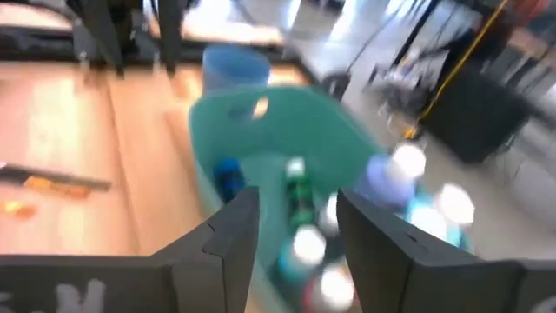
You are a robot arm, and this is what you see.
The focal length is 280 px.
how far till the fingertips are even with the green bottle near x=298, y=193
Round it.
9 inches

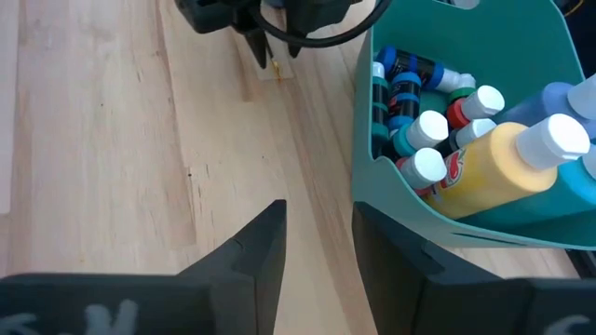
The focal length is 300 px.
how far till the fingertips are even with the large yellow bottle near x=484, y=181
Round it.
3 inches

